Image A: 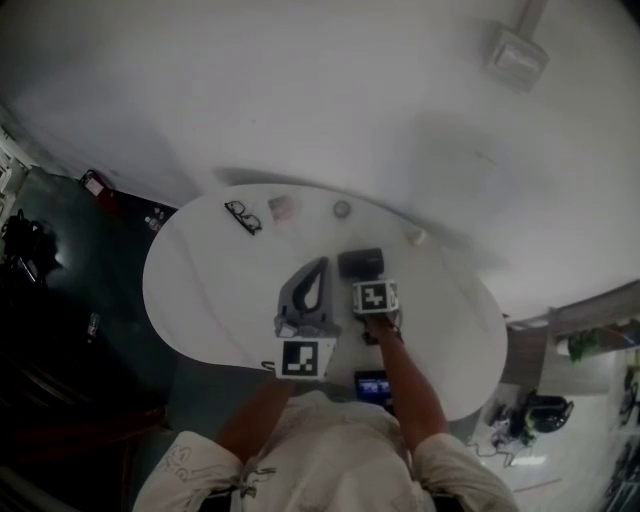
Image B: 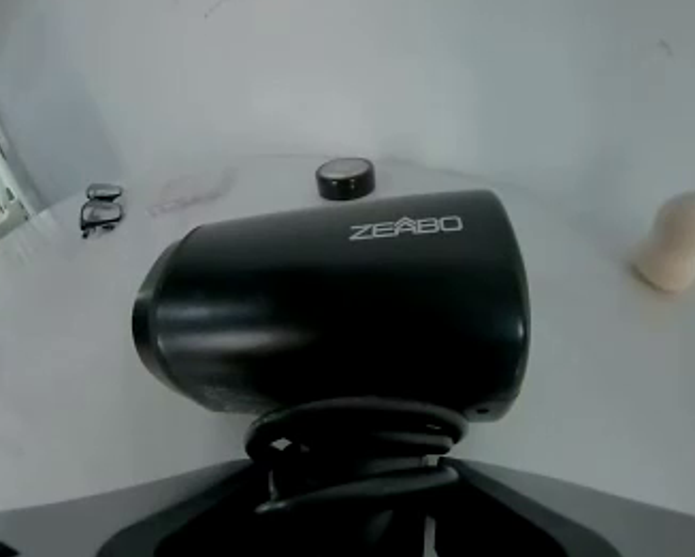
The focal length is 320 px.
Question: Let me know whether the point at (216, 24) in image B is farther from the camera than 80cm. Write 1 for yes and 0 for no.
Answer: 0

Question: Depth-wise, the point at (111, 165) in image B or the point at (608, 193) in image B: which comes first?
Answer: The point at (608, 193) in image B

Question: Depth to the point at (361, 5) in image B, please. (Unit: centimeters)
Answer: About 23.4cm

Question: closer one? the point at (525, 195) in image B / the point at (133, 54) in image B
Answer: The point at (525, 195) in image B

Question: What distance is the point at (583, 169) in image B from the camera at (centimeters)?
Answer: About 22.2cm

